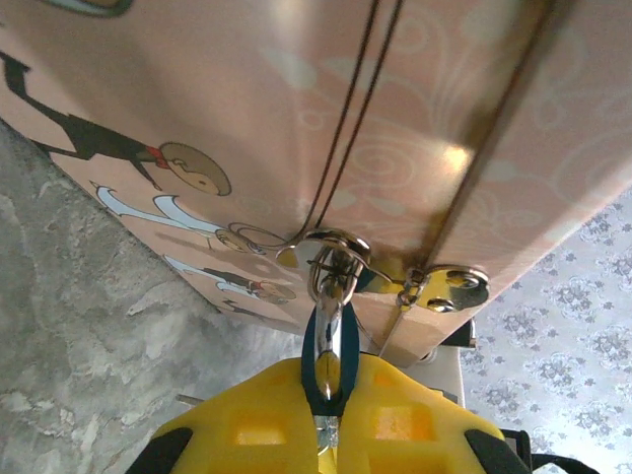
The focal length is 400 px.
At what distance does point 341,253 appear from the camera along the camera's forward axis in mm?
76

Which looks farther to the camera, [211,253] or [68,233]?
[211,253]

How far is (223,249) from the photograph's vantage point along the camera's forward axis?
0.328 ft

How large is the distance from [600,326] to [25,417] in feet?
2.270

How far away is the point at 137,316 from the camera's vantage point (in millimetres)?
116

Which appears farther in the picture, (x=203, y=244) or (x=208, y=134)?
(x=203, y=244)

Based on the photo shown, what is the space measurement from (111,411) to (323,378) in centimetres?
7.2

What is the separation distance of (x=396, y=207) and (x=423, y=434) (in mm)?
38

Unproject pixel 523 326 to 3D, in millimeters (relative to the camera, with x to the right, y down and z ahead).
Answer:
(313, 135, 591)

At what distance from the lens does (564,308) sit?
0.582m

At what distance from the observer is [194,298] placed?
0.151 metres

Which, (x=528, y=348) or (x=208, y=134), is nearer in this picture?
(x=208, y=134)

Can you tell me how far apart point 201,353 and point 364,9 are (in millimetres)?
159

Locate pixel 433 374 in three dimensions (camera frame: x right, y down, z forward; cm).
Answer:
(5.6, 6.6, 18.9)

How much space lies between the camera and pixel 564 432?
1.909ft

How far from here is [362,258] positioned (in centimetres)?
7.6

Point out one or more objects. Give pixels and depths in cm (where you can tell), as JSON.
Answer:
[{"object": "ring", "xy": [337, 249]}, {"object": "flat plate", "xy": [453, 288], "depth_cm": 7.9}]

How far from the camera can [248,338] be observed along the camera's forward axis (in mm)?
234
